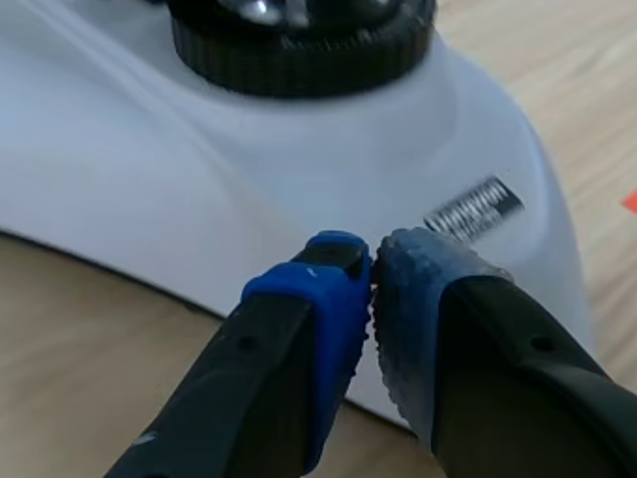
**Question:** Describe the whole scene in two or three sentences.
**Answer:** A smooth white piece of equipment with a round, ridged black part on top rests on a light wood-look surface. A dark gripper with blue and translucent textured tips reaches in from the bottom. A small black-and-white label is on the white body, and a bit of something orange-red shows at the right edge.

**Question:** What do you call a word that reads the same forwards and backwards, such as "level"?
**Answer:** A palindrome

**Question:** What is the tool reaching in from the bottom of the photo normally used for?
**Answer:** Grasping and holding objects

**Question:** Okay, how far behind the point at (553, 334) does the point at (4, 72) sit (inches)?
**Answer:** 4.4 in

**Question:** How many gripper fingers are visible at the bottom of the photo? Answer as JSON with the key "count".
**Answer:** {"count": 2}

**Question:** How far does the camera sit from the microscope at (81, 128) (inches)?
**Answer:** 7.4 in

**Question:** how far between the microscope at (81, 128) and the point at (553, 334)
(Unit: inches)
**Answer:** 5.4 in

